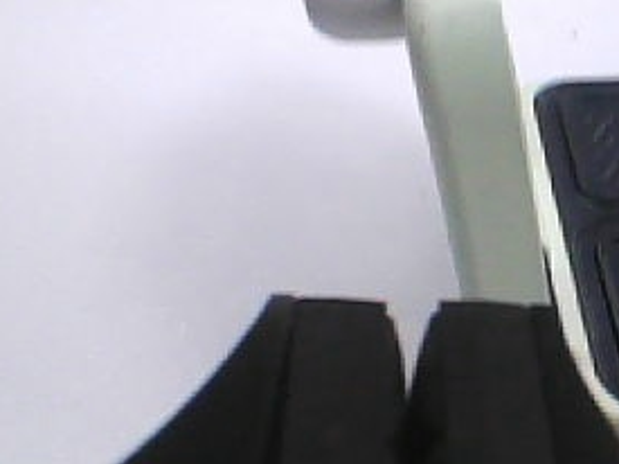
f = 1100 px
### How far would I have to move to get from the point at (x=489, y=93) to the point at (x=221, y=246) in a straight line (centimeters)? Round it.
32 cm

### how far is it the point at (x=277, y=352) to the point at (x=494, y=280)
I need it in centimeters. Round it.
28 cm

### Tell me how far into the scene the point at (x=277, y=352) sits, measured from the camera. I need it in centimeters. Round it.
11 cm

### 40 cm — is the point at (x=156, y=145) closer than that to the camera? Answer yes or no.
no

